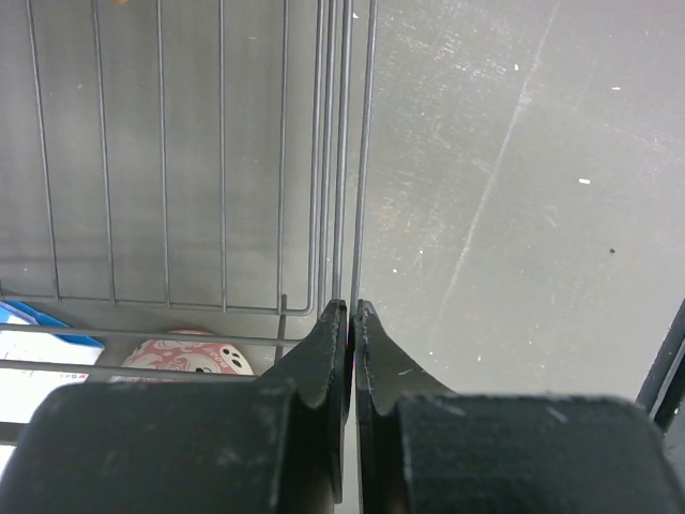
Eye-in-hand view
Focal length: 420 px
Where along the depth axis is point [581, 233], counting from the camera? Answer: ~0.289 meters
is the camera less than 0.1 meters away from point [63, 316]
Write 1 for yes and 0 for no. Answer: 0
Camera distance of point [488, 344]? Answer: ~0.299 meters
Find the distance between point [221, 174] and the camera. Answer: ~0.246 meters
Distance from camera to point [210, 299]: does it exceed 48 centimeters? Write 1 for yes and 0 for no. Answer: 0
